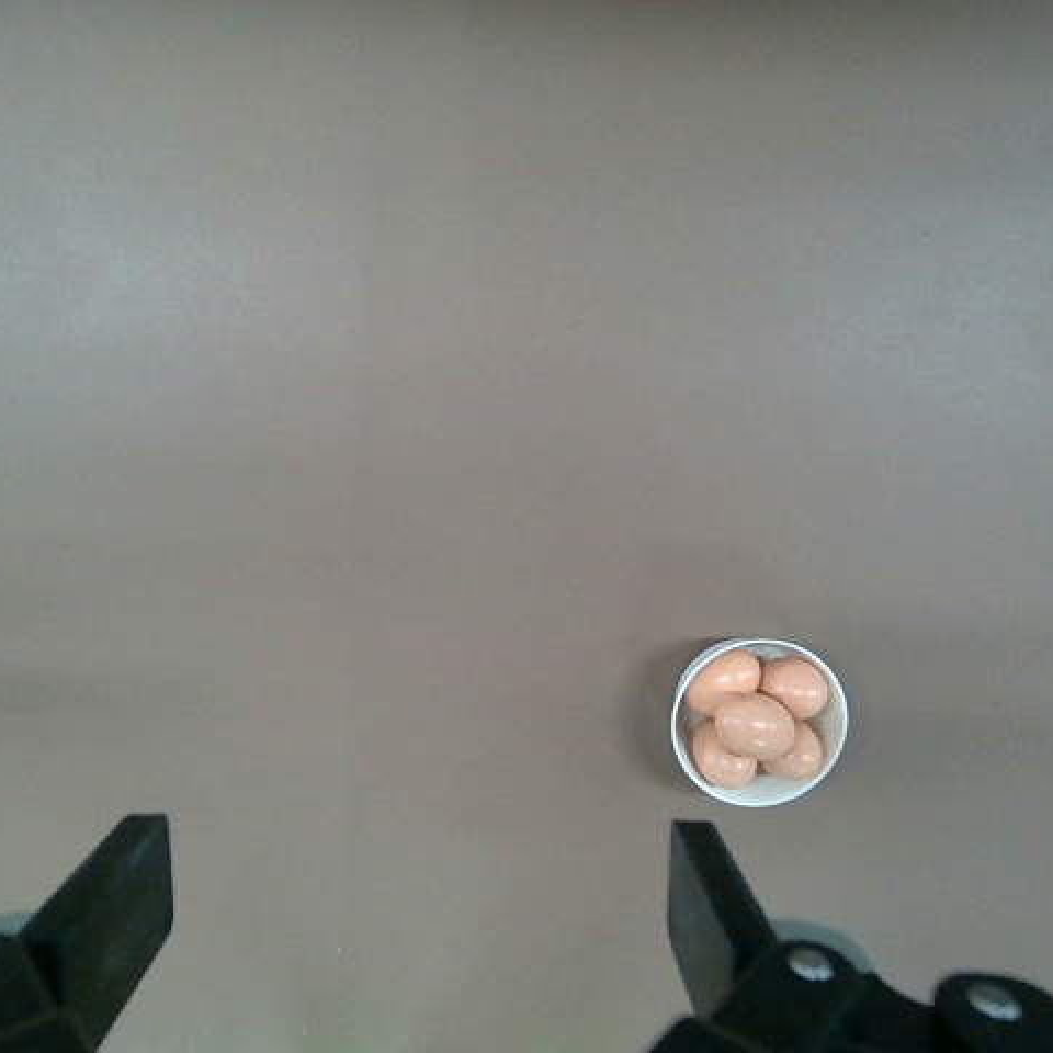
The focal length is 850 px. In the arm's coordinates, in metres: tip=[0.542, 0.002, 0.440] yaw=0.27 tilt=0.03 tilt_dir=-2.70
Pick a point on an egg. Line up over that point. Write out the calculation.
Egg: at (753, 722)
Going straight down, the gripper lands at: (479, 539)
Gap right in the image ≈ 0.178 m
Gap up in the image ≈ -0.116 m
Image right, in the arm's axes = (cos(yaw), sin(yaw)) = (cos(0.27), sin(0.27)) = (0.964, 0.267)
Image up, in the arm's axes = (-sin(yaw), cos(yaw)) = (-0.267, 0.964)
Move = gap right · image right + gap up · image up = 0.178 · (0.964, 0.267) + (-0.116) · (-0.267, 0.964) = (0.203, -0.064) m
Target = tip + move = (0.542, 0.002) + (0.203, -0.064) = (0.745, -0.062) m
Length of the move = √(0.203² + (-0.064)²) = 0.213 m
Lined up before the move (within 0.02 m)? 0.213 ≥ 0.02, so no
